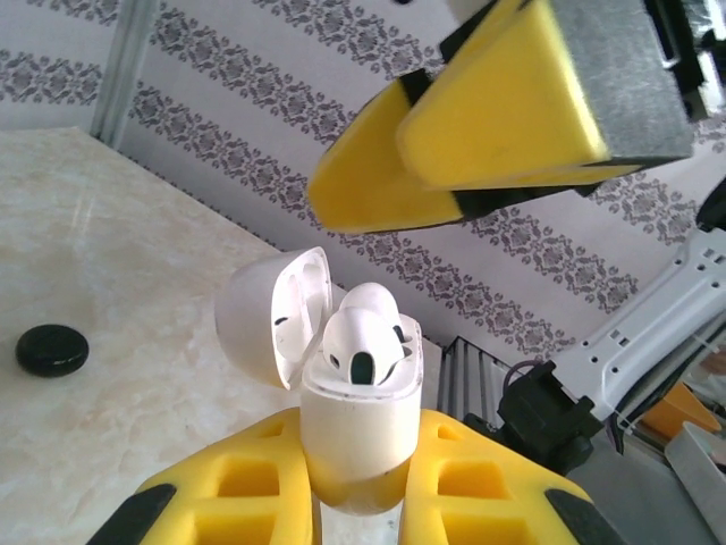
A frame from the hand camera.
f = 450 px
lens-to-white case near <357, 437> distance: 68 millimeters
lens-to-black puck near <52, 349> distance: 344 millimeters
lens-to-lid near <272, 319> distance: 73 millimeters
lens-to-surface at <285, 487> distance: 63 millimeters
lens-to-surface at <44, 263> distance: 444 millimeters
lens-to-surface at <517, 119> distance: 88 millimeters
